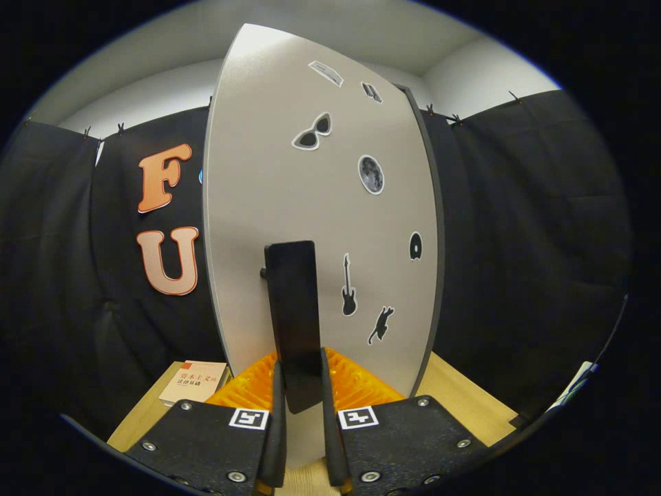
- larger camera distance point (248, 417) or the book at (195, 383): The book at (195, 383)
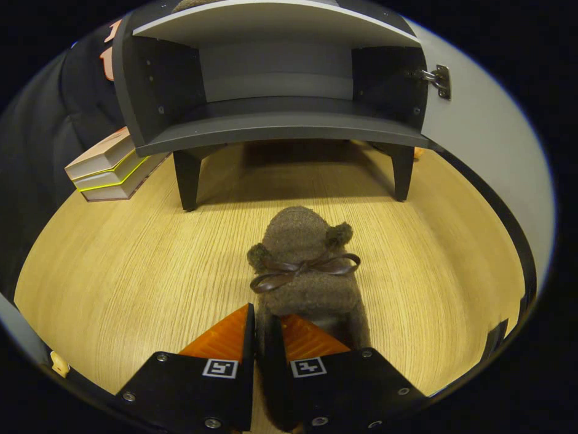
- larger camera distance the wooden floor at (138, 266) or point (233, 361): The wooden floor at (138, 266)
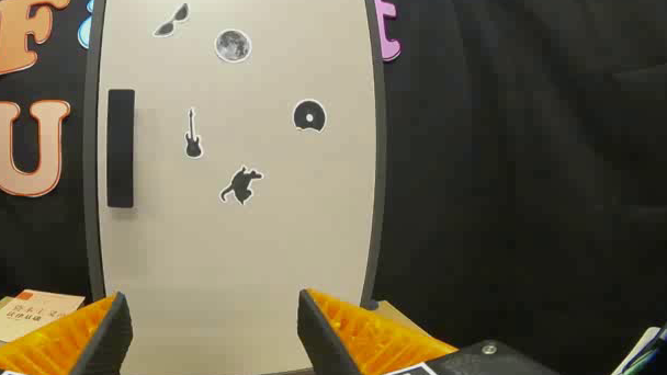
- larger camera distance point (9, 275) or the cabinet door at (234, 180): Point (9, 275)
